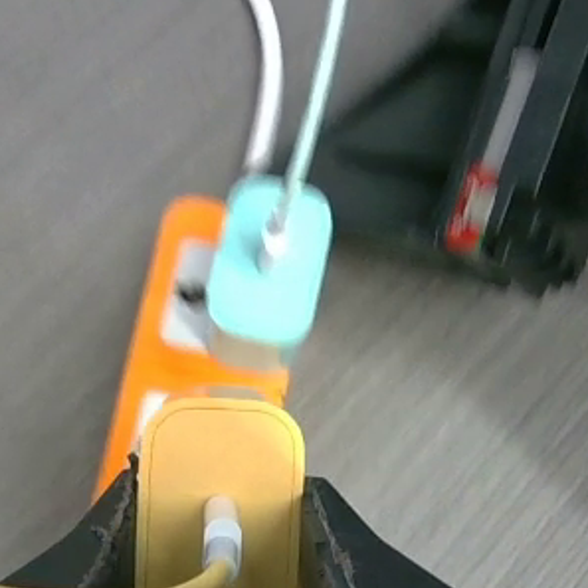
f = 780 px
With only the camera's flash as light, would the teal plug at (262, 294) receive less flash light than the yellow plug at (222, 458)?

Yes

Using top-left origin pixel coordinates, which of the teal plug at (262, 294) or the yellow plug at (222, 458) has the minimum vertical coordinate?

The teal plug

